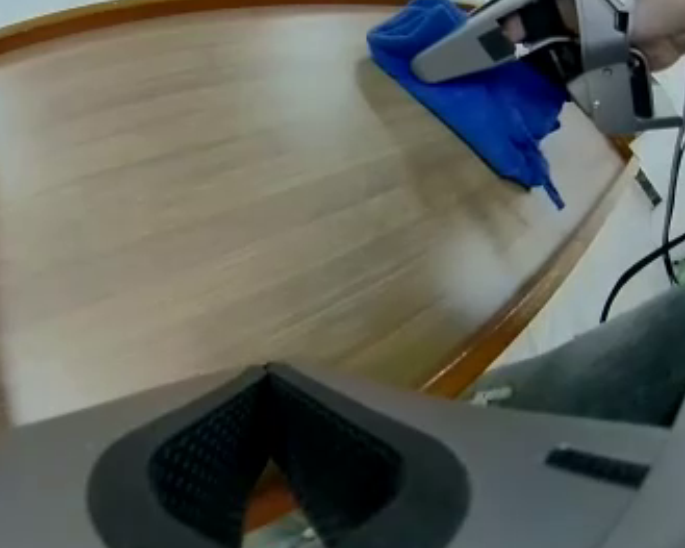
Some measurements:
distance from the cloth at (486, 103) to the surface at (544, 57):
5 centimetres.
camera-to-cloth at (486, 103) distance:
20 centimetres.
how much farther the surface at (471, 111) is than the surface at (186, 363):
9 centimetres.
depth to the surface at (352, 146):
18 centimetres.
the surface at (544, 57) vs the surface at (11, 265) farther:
The surface at (544, 57).
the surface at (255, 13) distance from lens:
19 centimetres.
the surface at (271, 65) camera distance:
18 centimetres.
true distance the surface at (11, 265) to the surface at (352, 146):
19 centimetres.
